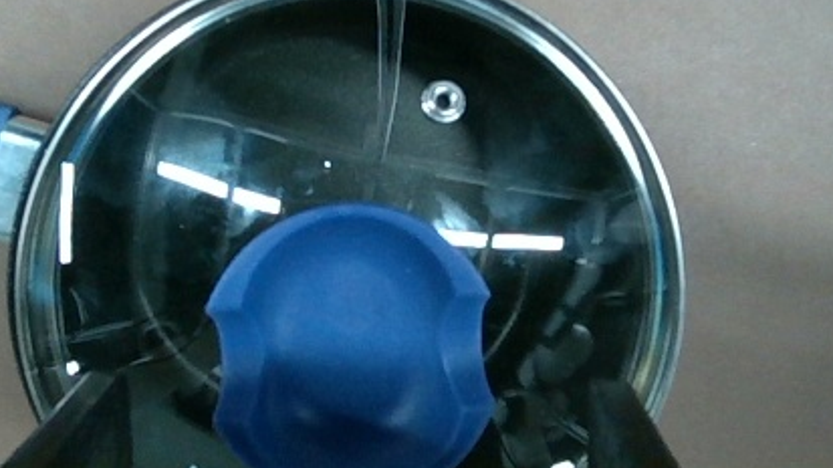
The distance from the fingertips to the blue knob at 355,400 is 0.2 inches.
